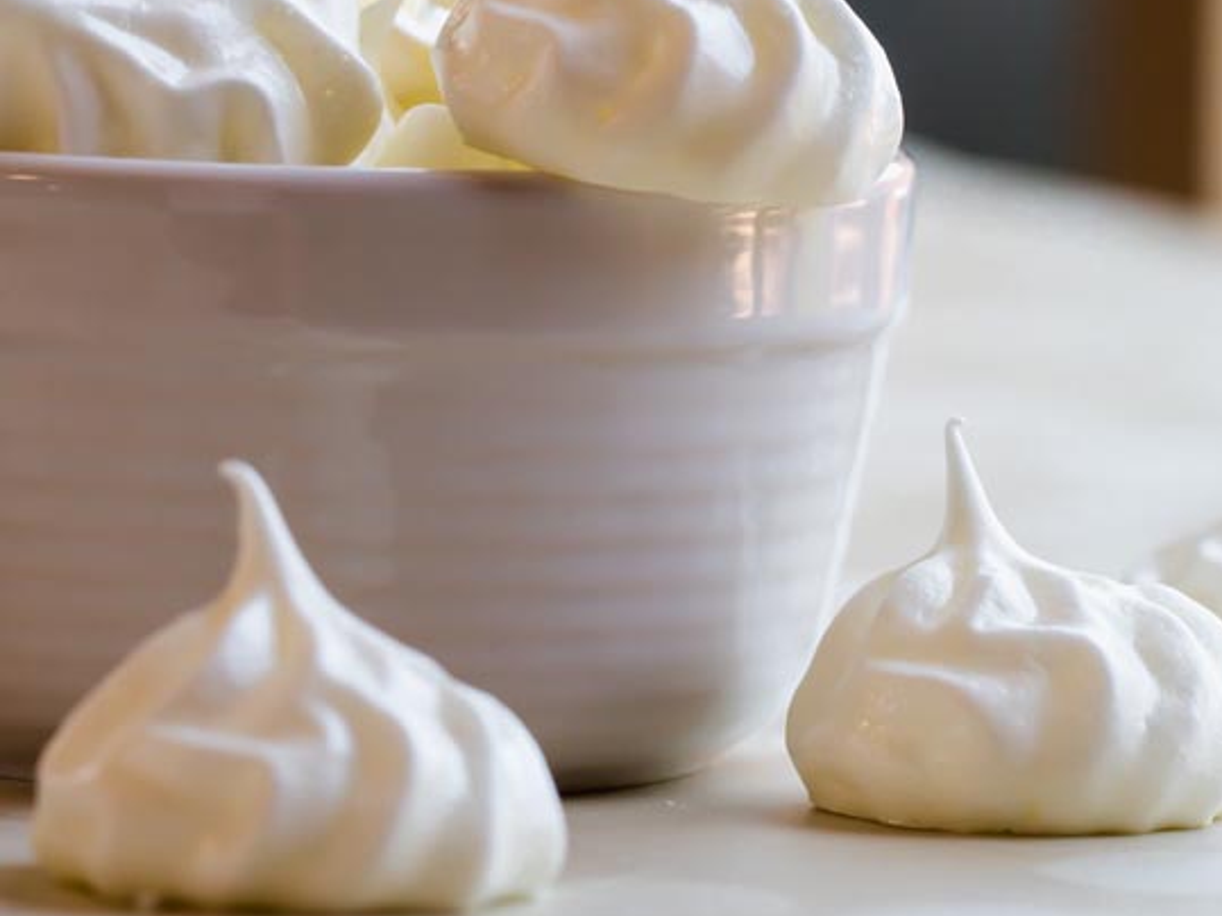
From the surface at (391, 733), how far is the white meringue cookie at (291, 762) (inches)?
approximately 0.3 inches

Is the white meringue cookie at (291, 762) less than 30 inches out from the lens? Return a boolean.
true

Is the surface at (391, 733) nearer than 10 inches to the camera or not? Return a boolean.
false

Give me the range from the camera to the surface at (699, 772). I need it in inches.
approximately 16.1 inches

Estimate the distance from the camera to the surface at (601, 674). I need it in inches.
approximately 15.5 inches

Say the depth of the surface at (221, 277). I need it in inches.
approximately 14.8 inches

Can you estimate how far the surface at (699, 772) is from the surface at (221, 277) (inches)?
approximately 2.6 inches

